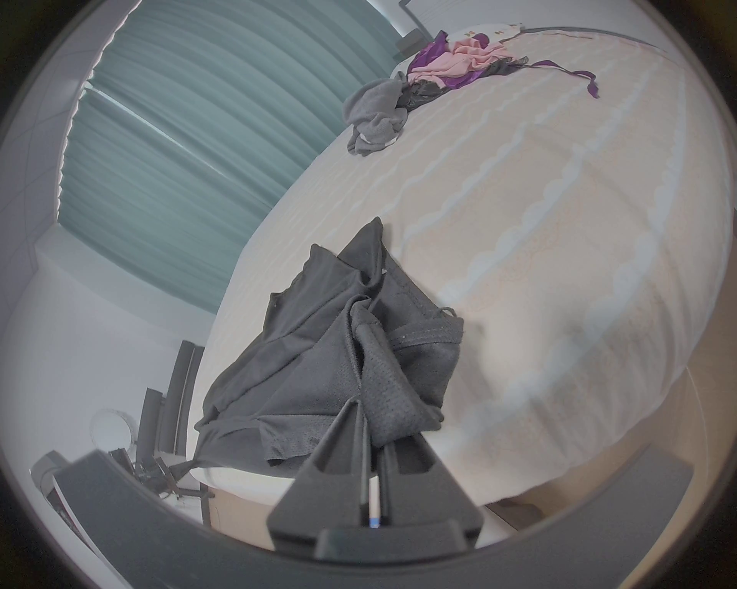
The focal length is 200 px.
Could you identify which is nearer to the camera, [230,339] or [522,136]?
[522,136]

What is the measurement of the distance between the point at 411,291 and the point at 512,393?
95mm

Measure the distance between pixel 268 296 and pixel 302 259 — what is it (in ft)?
0.387

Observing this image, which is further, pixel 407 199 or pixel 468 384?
pixel 407 199

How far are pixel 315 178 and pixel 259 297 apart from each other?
50.3 centimetres

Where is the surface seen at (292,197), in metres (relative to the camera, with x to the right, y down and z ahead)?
(-0.339, -0.429, 0.804)

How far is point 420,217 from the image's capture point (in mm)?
189

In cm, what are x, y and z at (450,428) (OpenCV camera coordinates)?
(4.5, 7.5, 9.3)

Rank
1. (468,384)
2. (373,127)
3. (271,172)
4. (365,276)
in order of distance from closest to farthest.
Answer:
1. (468,384)
2. (365,276)
3. (373,127)
4. (271,172)

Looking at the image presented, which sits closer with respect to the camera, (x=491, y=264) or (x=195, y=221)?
(x=491, y=264)

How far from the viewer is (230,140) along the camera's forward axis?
3.443ft

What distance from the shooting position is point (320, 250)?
11.09 inches

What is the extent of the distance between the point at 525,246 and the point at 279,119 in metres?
1.700

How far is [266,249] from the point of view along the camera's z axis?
628 mm

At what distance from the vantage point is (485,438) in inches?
3.10

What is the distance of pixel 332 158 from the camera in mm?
670

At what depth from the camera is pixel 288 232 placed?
1.701 feet

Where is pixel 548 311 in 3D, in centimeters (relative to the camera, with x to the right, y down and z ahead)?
(9.8, 1.0, 8.5)

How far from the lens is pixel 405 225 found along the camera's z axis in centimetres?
19.9

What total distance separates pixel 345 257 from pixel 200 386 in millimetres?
830

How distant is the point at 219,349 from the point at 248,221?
4.714 feet

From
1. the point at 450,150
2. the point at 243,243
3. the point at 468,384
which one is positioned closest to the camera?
the point at 468,384

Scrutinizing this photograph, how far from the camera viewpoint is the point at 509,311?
0.332ft
